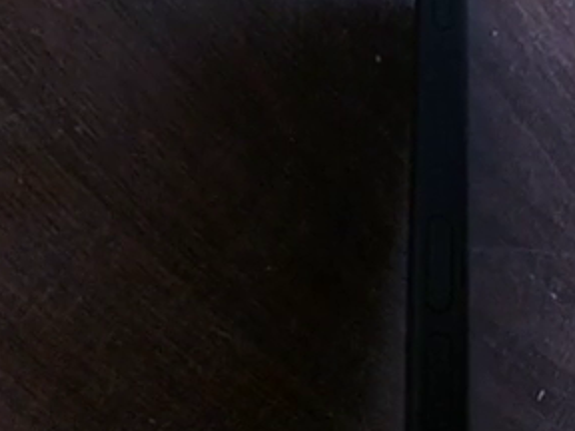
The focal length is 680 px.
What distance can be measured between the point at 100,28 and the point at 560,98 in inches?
5.14

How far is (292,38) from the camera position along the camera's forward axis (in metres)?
0.147

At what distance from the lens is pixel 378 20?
0.518 feet

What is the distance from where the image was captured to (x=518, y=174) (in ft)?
0.571

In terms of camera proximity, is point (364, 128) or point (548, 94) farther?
point (548, 94)

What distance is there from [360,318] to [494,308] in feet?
0.132

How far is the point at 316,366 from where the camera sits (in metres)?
0.142

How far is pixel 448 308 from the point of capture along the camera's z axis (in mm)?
81

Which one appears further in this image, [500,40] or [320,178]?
[500,40]

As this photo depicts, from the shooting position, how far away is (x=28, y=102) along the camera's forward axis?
121mm

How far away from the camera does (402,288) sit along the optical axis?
0.502ft

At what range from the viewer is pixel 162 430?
0.414 feet

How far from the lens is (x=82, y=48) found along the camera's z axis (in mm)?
126

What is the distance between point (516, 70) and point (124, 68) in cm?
10.8

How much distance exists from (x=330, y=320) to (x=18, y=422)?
2.66 inches

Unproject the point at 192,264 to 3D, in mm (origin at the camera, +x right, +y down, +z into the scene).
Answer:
(-19, 10, 132)

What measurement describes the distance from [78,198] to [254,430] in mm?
56

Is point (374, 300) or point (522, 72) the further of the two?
point (522, 72)

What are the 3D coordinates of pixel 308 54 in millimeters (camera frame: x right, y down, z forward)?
(4, -36, 148)

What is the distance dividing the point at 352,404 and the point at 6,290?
0.075 metres

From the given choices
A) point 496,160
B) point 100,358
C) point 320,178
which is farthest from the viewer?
point 496,160

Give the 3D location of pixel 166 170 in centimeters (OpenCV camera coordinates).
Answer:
(-2.4, -0.8, 13.2)

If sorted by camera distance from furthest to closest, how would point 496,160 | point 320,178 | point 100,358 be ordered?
point 496,160, point 320,178, point 100,358
